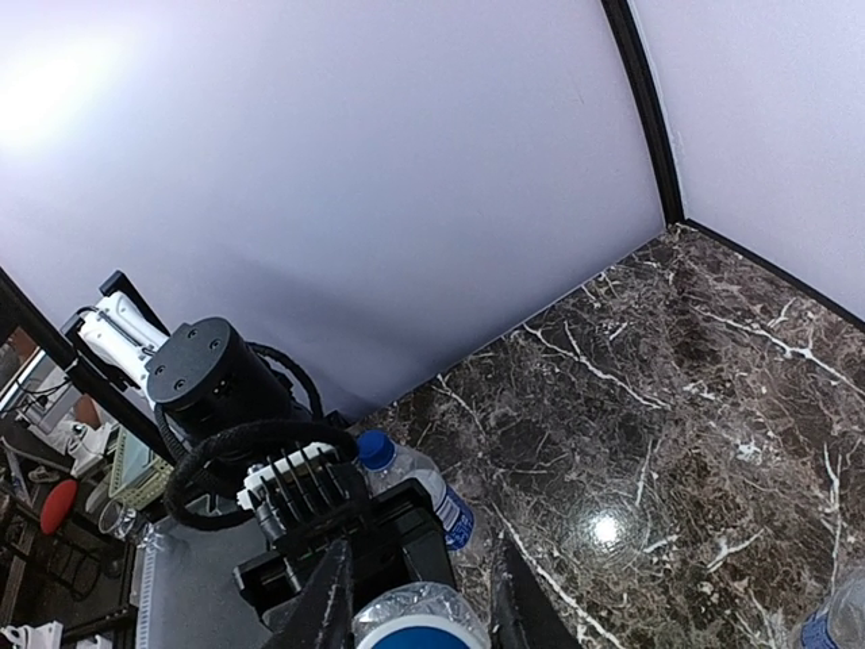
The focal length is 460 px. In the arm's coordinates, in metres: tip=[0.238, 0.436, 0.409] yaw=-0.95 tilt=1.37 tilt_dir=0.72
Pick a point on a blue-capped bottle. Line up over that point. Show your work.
Blue-capped bottle: pixel (388, 463)
Where the gripper would land: below the picture
Offset right in the picture ≈ -0.117 m
Offset up in the picture ≈ 0.177 m
Picture right, in the arm's axes = (cos(yaw), sin(yaw)) = (cos(-0.95), sin(-0.95)) = (0.582, -0.813)
Picture up, in the arm's axes = (-sin(yaw), cos(yaw)) = (0.813, 0.582)
Move = offset right × picture right + offset up × picture up = -0.117 × (0.582, -0.813) + 0.177 × (0.813, 0.582) = (0.076, 0.198) m
New position = tip + move = (0.238, 0.436) + (0.076, 0.198) = (0.314, 0.634) m
Length of the move = √(0.076² + 0.198²) = 0.212 m
Lined up before the move (within 0.02 m)? 0.212 ≥ 0.02, so no
